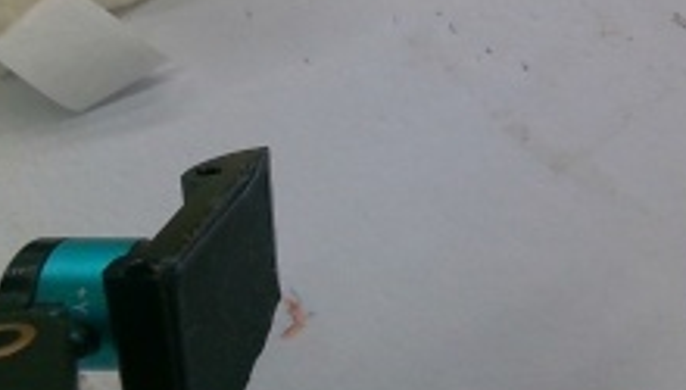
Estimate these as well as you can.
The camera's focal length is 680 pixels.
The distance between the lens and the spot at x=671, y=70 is 23cm.
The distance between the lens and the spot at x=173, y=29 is 24cm.
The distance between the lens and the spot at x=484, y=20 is 24cm.
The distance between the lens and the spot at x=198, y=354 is 8cm.
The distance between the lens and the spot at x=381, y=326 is 17cm.
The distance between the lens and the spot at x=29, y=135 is 21cm.
